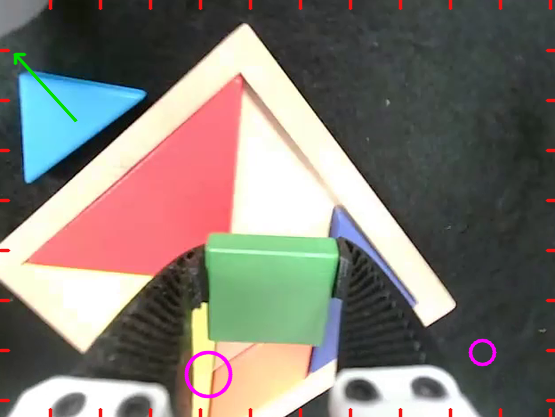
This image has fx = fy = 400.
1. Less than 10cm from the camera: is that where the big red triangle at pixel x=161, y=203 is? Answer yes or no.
No
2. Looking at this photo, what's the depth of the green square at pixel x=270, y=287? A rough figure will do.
Approximately 12cm
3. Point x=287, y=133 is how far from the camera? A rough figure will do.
Approximately 13cm
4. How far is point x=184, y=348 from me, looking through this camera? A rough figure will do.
Approximately 9cm
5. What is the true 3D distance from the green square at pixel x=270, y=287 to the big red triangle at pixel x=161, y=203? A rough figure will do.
Approximately 5cm
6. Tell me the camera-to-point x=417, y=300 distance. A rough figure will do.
Approximately 15cm
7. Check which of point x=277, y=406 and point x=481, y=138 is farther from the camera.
Point x=277, y=406
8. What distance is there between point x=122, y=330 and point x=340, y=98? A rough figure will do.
Approximately 9cm
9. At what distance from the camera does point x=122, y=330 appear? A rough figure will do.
Approximately 9cm
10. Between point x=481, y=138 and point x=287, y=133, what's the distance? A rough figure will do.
Approximately 7cm
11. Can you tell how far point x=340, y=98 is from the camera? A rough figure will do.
Approximately 13cm
